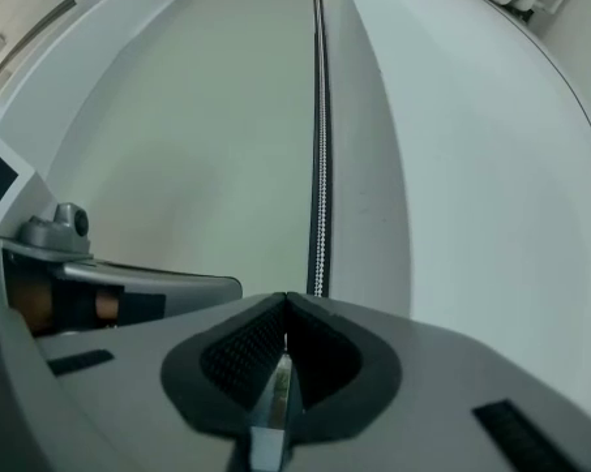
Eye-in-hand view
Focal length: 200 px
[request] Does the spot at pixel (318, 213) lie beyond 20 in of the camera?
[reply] No
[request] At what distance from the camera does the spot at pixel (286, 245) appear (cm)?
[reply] Around 29.8 cm
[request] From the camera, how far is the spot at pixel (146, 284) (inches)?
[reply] Around 3.1 in
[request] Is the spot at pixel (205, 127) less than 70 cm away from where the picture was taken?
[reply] Yes
